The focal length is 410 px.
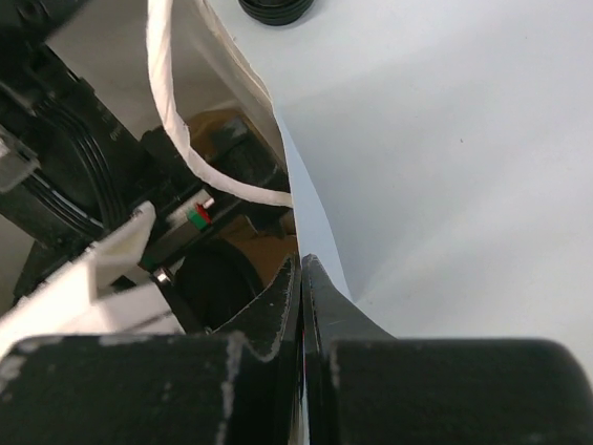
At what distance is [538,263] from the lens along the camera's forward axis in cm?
37.1

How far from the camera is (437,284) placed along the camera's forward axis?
376mm

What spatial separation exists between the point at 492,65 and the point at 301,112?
0.673 ft

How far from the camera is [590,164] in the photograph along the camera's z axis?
38.7cm

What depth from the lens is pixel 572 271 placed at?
367 millimetres

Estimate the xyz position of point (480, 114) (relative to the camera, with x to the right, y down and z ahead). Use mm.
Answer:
(185, -109, 408)

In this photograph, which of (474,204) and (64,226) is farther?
(474,204)

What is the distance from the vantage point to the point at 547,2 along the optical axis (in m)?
0.429

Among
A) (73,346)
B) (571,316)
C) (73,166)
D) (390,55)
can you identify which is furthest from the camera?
(390,55)

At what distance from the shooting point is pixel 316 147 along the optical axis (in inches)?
16.38

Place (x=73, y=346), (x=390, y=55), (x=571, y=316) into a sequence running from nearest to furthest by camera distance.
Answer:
(x=73, y=346)
(x=571, y=316)
(x=390, y=55)

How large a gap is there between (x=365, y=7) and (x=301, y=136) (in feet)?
0.549

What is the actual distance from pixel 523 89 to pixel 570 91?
46 millimetres

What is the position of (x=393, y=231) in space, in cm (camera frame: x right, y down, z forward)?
(9.1, 0.7, 39.1)

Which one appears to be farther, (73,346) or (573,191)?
(573,191)

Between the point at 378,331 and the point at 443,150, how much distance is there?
35.9cm

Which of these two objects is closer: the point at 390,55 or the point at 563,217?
the point at 563,217

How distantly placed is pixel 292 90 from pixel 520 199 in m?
0.252

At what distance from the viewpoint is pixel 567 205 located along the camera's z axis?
381 millimetres

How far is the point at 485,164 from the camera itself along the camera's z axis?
15.61 inches

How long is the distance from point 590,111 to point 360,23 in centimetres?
25.2

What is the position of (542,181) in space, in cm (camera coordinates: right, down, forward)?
(23.6, -4.0, 38.8)

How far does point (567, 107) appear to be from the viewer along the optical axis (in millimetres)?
401
